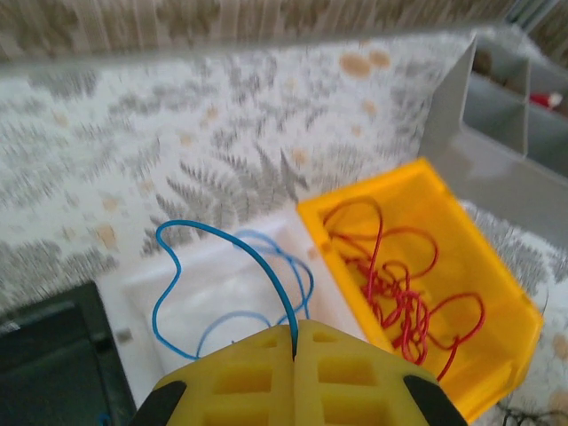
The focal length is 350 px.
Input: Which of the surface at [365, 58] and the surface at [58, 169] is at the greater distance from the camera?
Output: the surface at [365, 58]
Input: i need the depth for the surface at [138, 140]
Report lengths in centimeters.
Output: 31 centimeters
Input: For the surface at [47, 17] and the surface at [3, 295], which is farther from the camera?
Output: the surface at [47, 17]
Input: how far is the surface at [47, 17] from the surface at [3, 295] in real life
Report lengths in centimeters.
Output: 25 centimeters
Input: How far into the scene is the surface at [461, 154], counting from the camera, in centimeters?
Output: 32 centimeters
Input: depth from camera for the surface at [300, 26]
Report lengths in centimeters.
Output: 44 centimeters
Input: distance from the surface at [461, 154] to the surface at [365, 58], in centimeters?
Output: 19 centimeters
